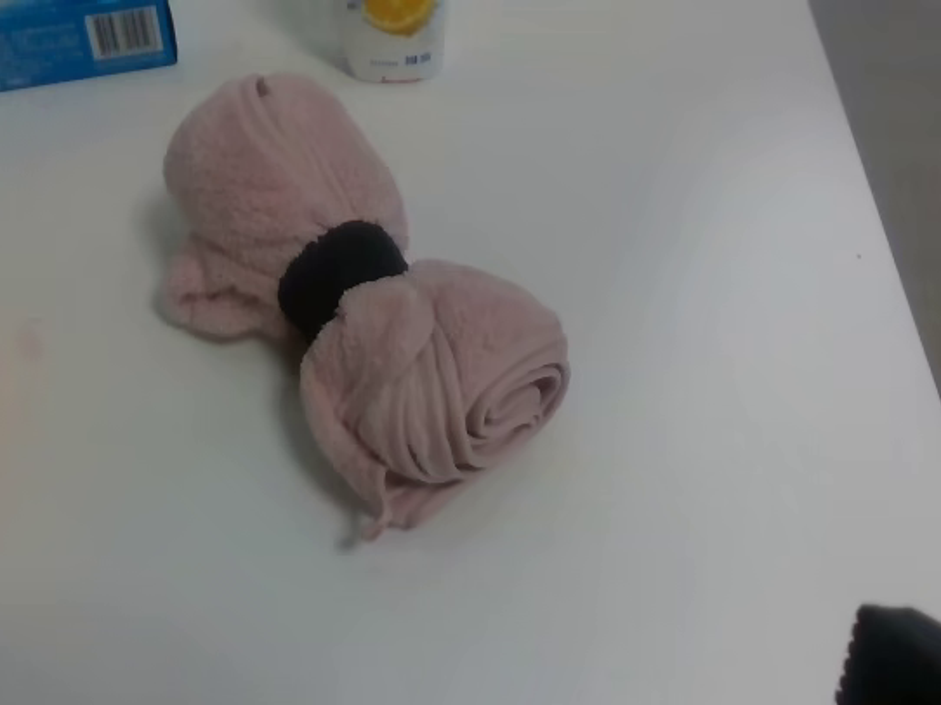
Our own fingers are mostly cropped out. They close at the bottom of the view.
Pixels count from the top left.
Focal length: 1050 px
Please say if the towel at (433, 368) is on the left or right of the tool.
Right.
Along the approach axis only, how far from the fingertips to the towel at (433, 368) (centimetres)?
~25.0 centimeters.
